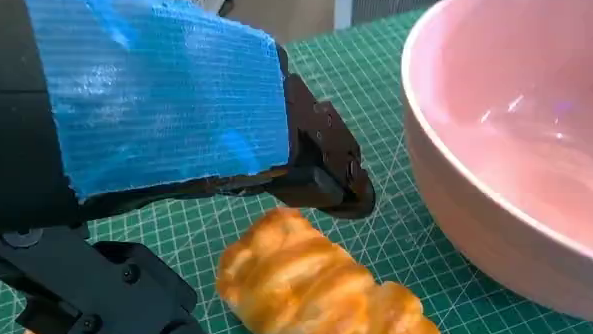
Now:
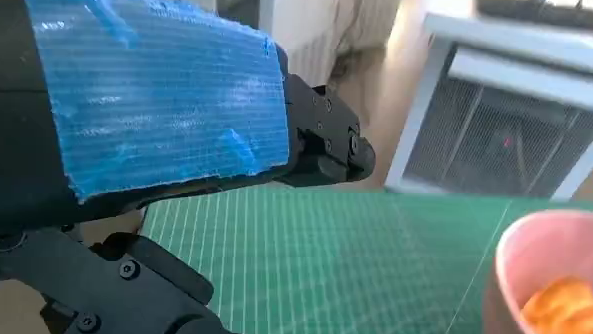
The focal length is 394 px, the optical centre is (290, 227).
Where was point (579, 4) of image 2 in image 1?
out of view
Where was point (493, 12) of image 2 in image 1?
out of view
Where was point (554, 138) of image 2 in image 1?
out of view
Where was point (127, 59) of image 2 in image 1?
on the gripper
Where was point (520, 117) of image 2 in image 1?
out of view
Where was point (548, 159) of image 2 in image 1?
out of view
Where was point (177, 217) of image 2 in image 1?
hidden
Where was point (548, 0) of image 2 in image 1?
out of view
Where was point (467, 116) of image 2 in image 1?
out of view
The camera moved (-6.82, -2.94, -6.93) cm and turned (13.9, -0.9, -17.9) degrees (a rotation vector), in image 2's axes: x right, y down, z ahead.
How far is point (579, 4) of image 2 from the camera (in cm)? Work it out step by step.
Same point in image 1: out of view, so can't triangulate
Estimated depth ≈ 90.8 cm
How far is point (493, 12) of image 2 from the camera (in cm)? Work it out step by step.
Same point in image 1: out of view, so can't triangulate
Estimated depth ≈ 90.3 cm
